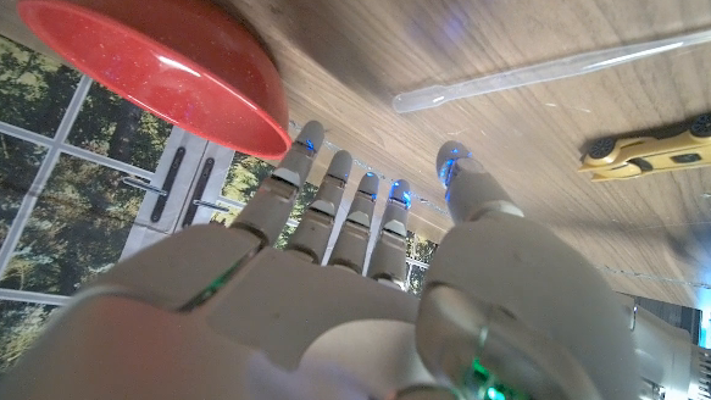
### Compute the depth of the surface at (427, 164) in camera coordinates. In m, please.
0.295 metres

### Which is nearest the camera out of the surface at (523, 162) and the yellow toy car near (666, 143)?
the yellow toy car near (666, 143)

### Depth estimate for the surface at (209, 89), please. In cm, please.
25.2 centimetres

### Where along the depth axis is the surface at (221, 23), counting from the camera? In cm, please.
16.4 centimetres

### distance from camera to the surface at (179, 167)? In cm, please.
49.1 centimetres

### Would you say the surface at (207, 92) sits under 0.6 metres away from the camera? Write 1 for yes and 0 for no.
1

